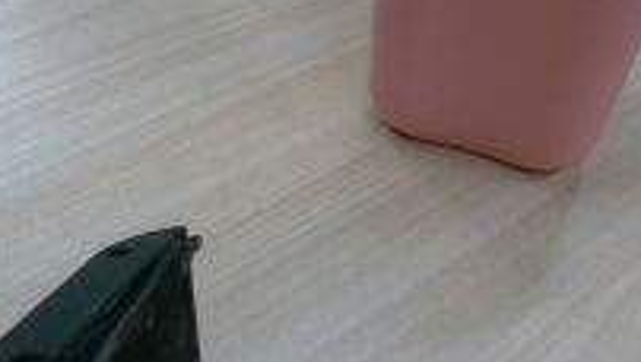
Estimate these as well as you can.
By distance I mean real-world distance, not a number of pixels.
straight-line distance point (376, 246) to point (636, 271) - 0.068m
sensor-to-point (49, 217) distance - 0.181m
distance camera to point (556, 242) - 0.175m
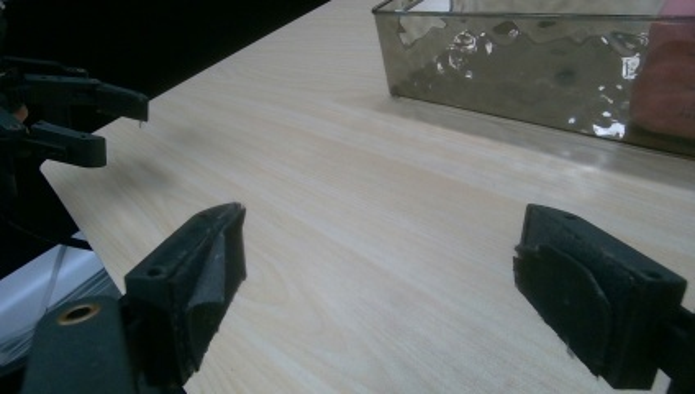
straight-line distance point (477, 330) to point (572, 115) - 0.157m
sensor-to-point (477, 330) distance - 0.162m
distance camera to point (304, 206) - 0.254m
